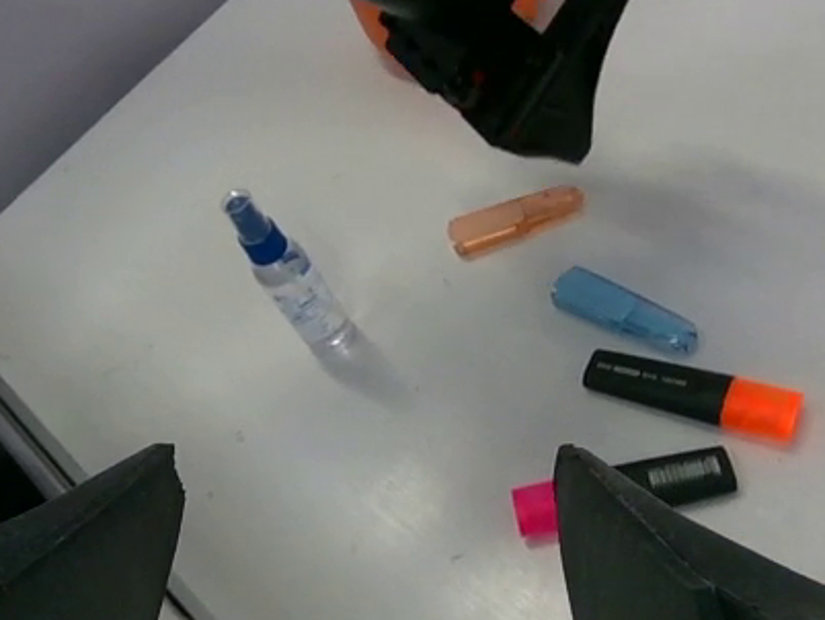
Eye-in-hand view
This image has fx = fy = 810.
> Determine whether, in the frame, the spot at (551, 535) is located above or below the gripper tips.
below
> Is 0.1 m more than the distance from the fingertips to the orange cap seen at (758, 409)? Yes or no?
no
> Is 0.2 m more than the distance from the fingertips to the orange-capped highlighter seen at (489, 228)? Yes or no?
no
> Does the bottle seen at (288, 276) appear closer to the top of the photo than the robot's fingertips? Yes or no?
yes
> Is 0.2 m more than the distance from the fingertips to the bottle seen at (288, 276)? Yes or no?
no
